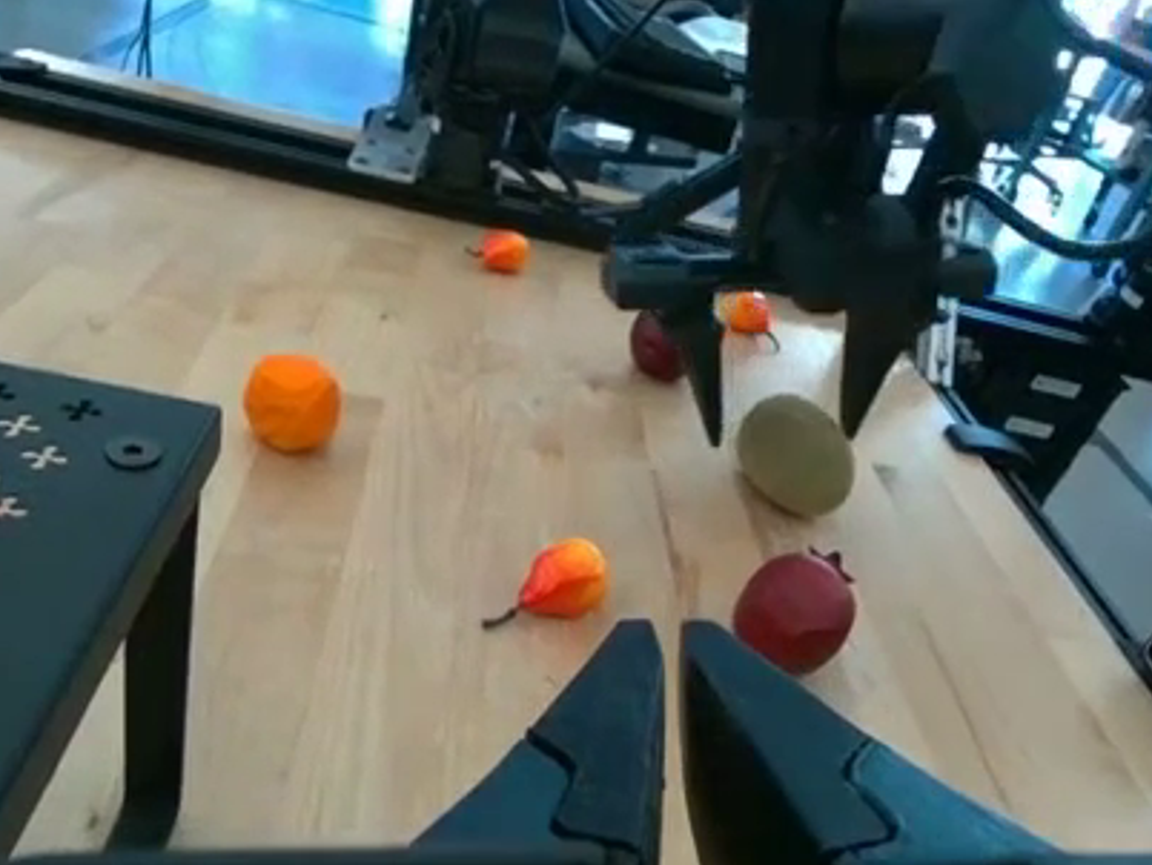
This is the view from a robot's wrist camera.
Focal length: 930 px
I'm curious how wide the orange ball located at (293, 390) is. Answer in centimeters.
4.0 centimeters
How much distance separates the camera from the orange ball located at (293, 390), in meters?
0.401 meters
